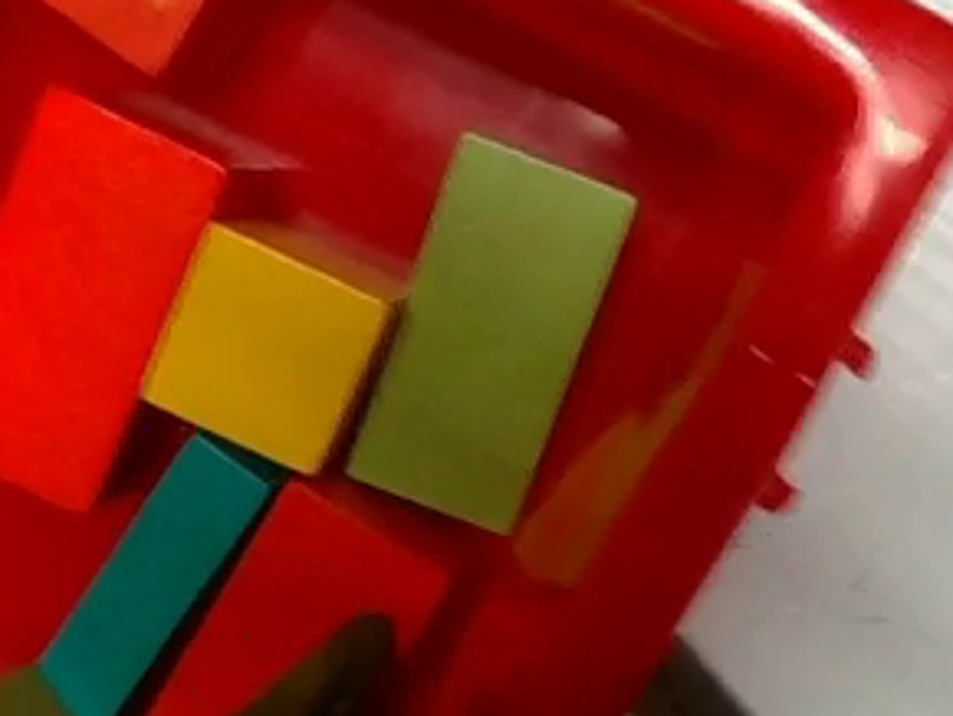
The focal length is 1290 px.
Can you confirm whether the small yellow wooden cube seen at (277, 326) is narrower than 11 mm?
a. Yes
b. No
b. No
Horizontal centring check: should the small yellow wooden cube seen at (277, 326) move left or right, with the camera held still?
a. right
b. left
a. right
